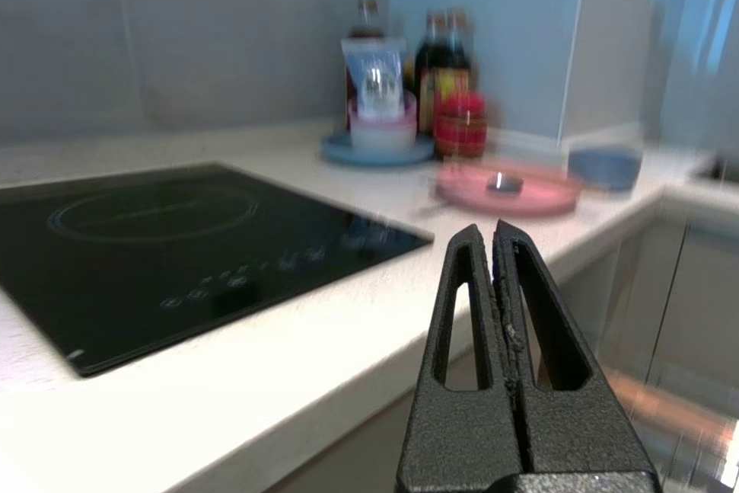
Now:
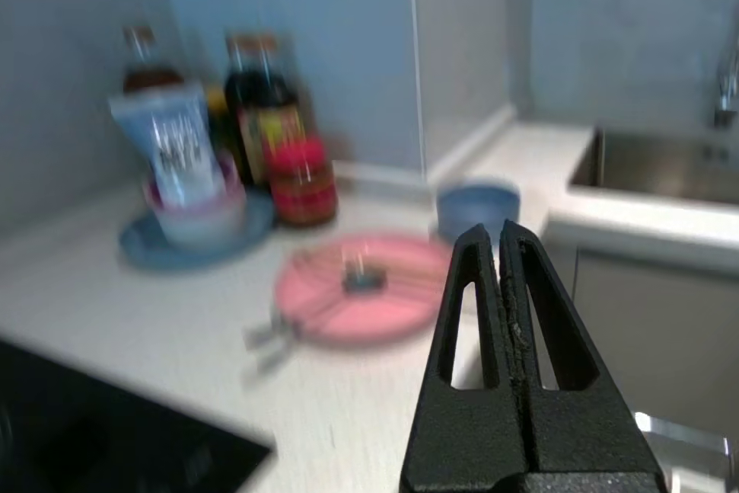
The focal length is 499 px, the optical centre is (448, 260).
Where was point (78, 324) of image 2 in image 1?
[291, 178]
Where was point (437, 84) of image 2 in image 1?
[584, 71]
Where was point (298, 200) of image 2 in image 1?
[456, 136]
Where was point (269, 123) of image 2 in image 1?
[444, 81]
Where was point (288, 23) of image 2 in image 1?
[474, 10]
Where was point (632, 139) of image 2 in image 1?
out of view
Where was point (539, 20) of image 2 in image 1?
[678, 63]
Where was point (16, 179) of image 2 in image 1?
[266, 87]
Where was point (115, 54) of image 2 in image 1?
[345, 20]
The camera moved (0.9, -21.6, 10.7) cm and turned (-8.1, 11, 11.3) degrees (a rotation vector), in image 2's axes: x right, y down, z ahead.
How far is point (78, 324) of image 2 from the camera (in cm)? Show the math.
In image 1: (291, 178)
Lens distortion: small
Corrected for the turn = (291, 178) rotated by (8.1, -11, -11.3) degrees = (148, 140)
Disparity in y = 140 − 324 = -184 px
Pixels from centre = 140 − 260 = -120 px
Depth = (focal length × move down − pixels from centre × move ahead) ÷ disparity = (499 × (-21.6) − (-120) × 10.7) ÷ (-184) = (-10778.4 − (-1284)) ÷ (-184) = -9494.4 ÷ (-184) = 51.6 cm
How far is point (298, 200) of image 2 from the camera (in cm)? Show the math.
In image 1: (456, 136)
Lens distortion: small
Corrected for the turn = (456, 136) rotated by (8.1, -11, -11.3) degrees = (324, 65)
Disparity in y = 65 − 200 = -135 px
Pixels from centre = 65 − 260 = -195 px
Depth = (focal length × move down − pixels from centre × move ahead) ÷ disparity = (499 × (-21.6) − (-195) × 10.7) ÷ (-135) = (-10778.4 − (-2086.5)) ÷ (-135) = -8691.9 ÷ (-135) = 64.4 cm
